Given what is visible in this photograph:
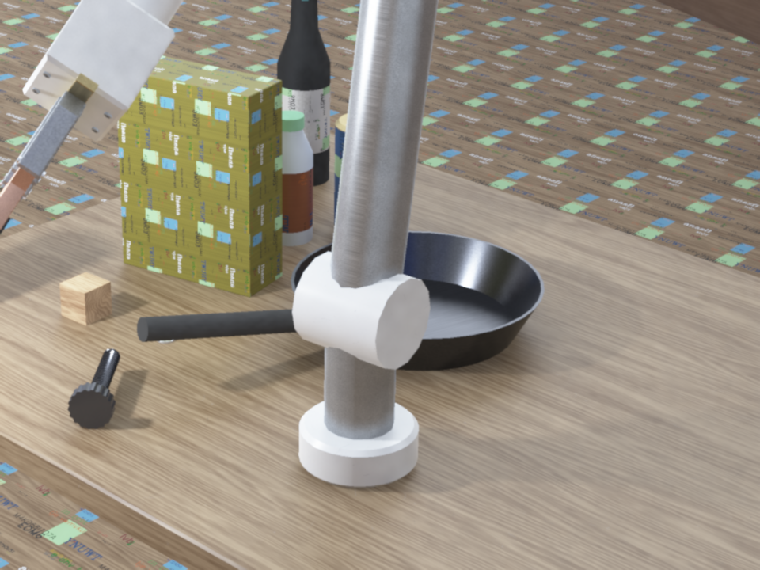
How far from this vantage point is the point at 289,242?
5.904ft

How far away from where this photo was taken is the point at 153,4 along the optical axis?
103.7 cm

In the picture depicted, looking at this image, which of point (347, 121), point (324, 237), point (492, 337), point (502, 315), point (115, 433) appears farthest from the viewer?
point (324, 237)

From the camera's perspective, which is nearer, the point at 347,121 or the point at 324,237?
the point at 347,121

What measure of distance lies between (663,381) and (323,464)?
356mm

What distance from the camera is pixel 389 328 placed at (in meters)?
1.32

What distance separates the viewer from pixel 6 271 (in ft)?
5.67

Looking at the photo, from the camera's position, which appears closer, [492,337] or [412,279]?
[412,279]

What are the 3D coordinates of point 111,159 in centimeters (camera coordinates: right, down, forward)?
(-68.8, -32.1, 438.8)

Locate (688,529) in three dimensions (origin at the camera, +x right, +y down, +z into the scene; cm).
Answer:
(23.9, 19.0, 133.0)

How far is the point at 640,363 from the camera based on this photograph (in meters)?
1.58

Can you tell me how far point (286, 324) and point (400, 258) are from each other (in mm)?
245

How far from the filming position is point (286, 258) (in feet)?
5.82

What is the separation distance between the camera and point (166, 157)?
1.67 meters

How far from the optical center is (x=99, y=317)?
1.63m

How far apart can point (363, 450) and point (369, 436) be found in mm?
18

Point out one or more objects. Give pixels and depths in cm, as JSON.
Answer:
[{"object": "bolt", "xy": [96, 395], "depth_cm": 143.3}, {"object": "cube", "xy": [85, 298], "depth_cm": 161.1}]

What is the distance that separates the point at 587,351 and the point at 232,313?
336 mm
